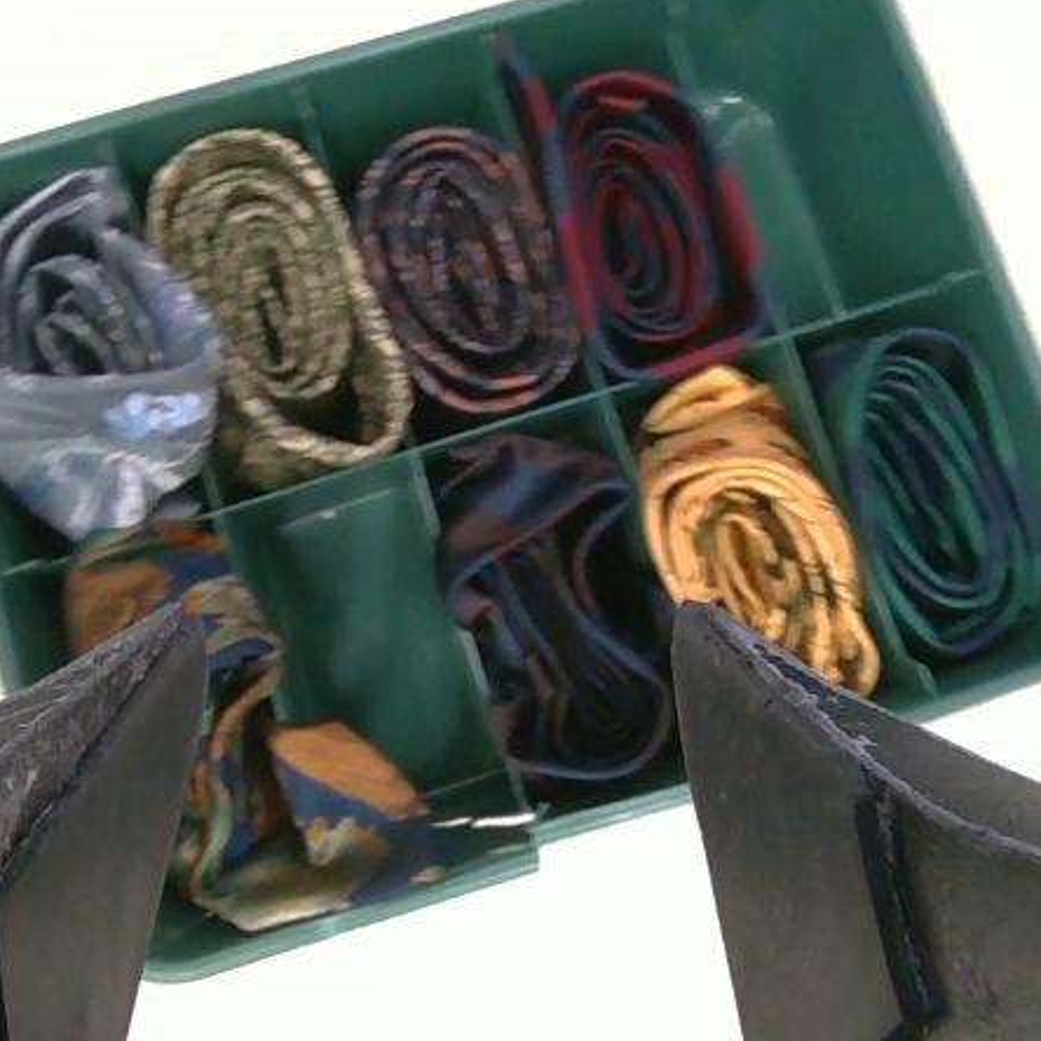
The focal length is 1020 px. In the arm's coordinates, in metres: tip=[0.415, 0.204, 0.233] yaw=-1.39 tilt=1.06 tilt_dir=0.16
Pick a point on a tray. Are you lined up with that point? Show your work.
Tray: pixel (758, 19)
Where the gripper would land if lowered straight down: (423, 657)
Gap right in the image ~ 0.108 m
Gap up in the image ~ 0.209 m
Image right, in the arm's axes = (cos(yaw), sin(yaw)) = (cos(-1.39), sin(-1.39)) = (0.180, -0.984)
Image up, in the arm's axes = (-sin(yaw), cos(yaw)) = (0.984, 0.180)
Move = gap right * image right + gap up * image up = 0.108 * (0.180, -0.984) + 0.209 * (0.984, 0.180) = (0.225, -0.069) m
Target = tip + move = (0.415, 0.204) + (0.225, -0.069) = (0.640, 0.135) m
Length of the move = sqrt(0.225**2 + (-0.069)**2) = 0.235 m
Lined up (within 0.02 m)? 0.235 >= 0.02, so no
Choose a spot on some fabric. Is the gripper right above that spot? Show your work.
Fabric: pixel (744, 524)
Where the gripper would land if lowered straight down: (423, 657)
Gap right in the image ~ 0.094 m
Gap up in the image ~ 0.039 m
Image right, in the arm's axes = (cos(yaw), sin(yaw)) = (cos(-1.39), sin(-1.39)) = (0.180, -0.984)
Image up, in the arm's axes = (-sin(yaw), cos(yaw)) = (0.984, 0.180)
Move = gap right * image right + gap up * image up = 0.094 * (0.180, -0.984) + 0.039 * (0.984, 0.180) = (0.055, -0.085) m
Target = tip + move = (0.415, 0.204) + (0.055, -0.085) = (0.470, 0.119) m
Length of the move = sqrt(0.055**2 + (-0.085)**2) = 0.101 m
Lined up (within 0.02 m)? 0.101 >= 0.02, so no
